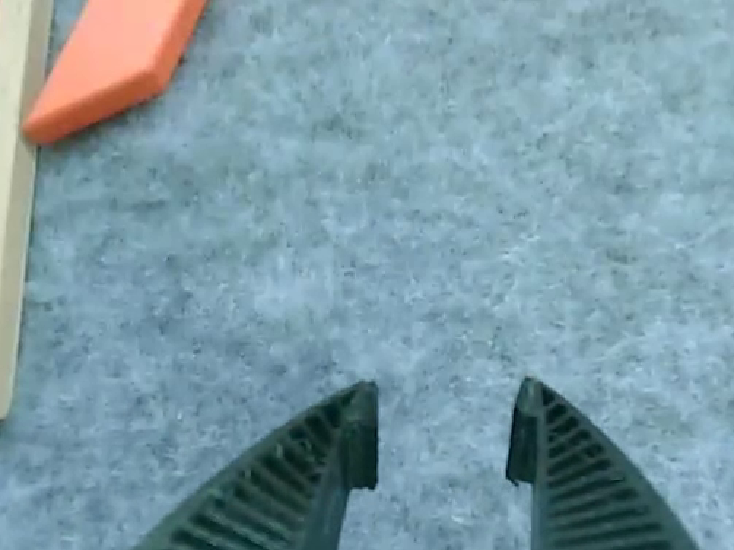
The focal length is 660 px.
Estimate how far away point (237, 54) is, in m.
0.17
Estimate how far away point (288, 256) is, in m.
0.16
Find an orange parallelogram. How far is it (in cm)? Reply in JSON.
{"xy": [130, 26], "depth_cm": 16.5}
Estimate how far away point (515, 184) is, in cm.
15.8
